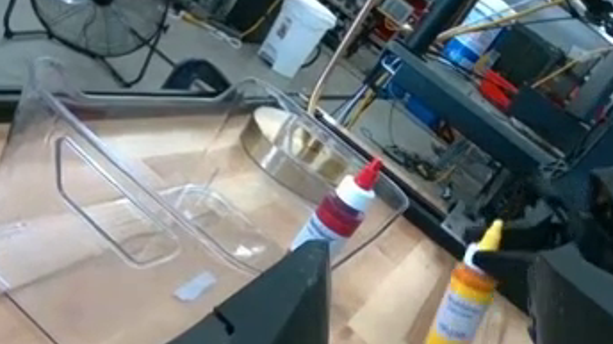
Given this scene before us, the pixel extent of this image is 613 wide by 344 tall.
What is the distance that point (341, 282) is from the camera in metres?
0.458

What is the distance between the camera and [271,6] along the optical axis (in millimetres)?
3240

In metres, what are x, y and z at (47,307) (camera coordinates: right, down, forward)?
(-0.123, 0.065, 0.295)

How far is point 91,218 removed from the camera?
0.991 feet

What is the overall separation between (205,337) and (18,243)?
26.3cm

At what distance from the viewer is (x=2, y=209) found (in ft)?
0.982

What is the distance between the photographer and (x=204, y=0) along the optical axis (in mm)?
3194

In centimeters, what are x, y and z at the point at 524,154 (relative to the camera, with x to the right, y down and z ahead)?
(33.8, -2.7, 85.6)

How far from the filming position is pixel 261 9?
10.602 feet

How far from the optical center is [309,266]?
0.092 metres

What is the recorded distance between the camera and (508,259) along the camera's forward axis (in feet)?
1.266

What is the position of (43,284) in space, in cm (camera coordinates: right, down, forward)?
(-12.4, 5.4, 29.4)

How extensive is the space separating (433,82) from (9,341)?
78.4cm

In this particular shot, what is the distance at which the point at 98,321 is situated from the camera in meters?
0.294
